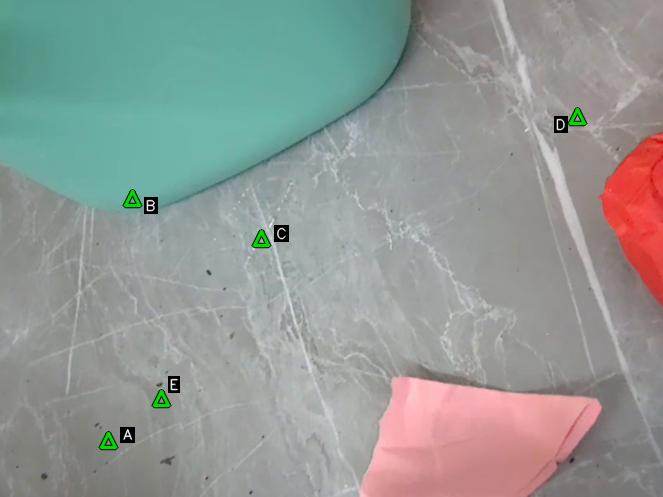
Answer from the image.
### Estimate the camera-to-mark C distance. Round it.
About 0.27 m

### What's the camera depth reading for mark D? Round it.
About 0.23 m

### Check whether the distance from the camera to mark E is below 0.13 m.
No

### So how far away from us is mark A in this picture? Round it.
About 0.27 m

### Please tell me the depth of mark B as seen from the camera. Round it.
About 0.29 m

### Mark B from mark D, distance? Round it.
About 0.19 m

